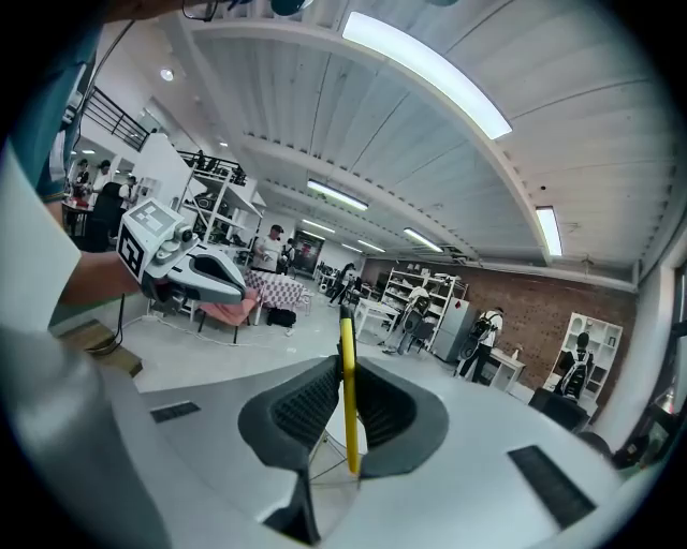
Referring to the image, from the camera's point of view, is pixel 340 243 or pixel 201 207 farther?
pixel 340 243

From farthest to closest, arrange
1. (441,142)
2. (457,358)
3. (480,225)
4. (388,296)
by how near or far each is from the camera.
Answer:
(388,296)
(457,358)
(480,225)
(441,142)

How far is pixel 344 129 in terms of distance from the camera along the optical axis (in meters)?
1.66

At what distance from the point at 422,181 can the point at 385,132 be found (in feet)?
3.36

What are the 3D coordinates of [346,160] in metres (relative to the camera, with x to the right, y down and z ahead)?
(-0.002, -1.998, 2.349)

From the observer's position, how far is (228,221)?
6.981 feet

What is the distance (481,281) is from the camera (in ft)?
11.99

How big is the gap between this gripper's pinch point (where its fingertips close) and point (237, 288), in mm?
173

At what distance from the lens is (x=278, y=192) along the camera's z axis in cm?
432.7

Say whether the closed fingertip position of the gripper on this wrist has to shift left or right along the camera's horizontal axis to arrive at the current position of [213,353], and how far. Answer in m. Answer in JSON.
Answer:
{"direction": "left", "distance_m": 1.543}

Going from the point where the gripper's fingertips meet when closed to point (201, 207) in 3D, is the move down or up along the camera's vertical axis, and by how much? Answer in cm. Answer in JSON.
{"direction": "up", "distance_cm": 107.4}

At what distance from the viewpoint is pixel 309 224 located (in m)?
6.02

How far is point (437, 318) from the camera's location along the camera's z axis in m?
4.26

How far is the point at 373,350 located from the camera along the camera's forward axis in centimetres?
313.3

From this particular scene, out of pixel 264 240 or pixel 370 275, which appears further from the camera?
pixel 370 275

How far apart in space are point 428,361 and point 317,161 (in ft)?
15.47

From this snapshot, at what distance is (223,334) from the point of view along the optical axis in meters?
1.90

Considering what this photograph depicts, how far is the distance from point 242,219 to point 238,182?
4.45m

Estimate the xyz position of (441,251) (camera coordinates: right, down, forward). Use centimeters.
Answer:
(246.5, -72.9, 380.5)

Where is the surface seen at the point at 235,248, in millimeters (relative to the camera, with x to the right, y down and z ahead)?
(-2108, -599, 2711)

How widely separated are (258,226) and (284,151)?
203.0cm

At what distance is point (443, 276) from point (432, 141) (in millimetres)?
3793

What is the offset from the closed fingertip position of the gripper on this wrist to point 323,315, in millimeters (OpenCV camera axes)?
(-606, 932, 4200)

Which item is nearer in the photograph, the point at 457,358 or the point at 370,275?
the point at 457,358

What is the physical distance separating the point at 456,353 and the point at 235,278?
4906 millimetres

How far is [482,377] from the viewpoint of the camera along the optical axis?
2.67 m

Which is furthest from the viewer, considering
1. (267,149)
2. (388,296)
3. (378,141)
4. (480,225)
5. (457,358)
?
(388,296)
